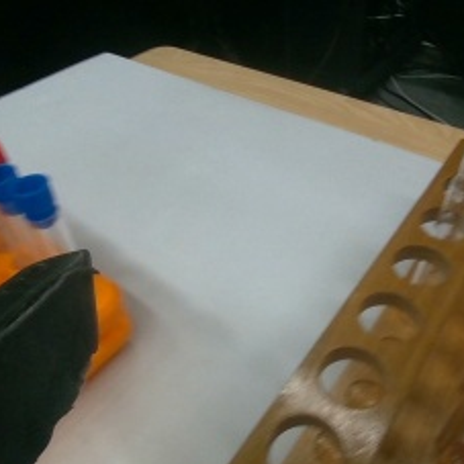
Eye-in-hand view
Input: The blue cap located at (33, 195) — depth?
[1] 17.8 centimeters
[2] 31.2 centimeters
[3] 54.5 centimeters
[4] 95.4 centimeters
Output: 1
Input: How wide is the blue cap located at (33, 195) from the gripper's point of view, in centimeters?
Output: 1.5 centimeters
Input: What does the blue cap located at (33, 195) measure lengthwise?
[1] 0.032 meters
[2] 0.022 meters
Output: 2
